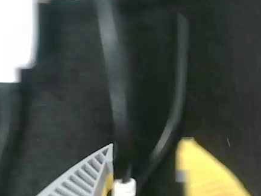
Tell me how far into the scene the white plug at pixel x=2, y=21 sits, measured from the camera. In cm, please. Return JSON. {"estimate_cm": 12.4}
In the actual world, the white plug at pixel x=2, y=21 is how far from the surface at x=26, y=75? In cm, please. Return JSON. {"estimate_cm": 2.9}
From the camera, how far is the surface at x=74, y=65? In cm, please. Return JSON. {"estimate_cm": 15.0}
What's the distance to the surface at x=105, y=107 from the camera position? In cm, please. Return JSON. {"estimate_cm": 15.5}
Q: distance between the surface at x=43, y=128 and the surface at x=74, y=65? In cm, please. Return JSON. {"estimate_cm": 3.8}
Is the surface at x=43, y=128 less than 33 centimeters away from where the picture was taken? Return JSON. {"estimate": true}
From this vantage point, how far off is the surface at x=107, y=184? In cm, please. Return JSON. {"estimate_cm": 11.1}
